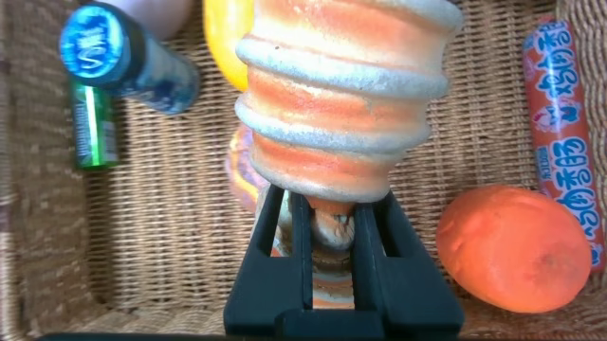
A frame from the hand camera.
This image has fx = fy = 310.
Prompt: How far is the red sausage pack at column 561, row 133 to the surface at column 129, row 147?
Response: About 12.6 in.

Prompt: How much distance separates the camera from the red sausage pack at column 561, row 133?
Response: I'd say 7.8 in.

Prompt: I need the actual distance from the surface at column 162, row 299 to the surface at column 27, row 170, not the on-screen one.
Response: Estimated: 5.4 in.

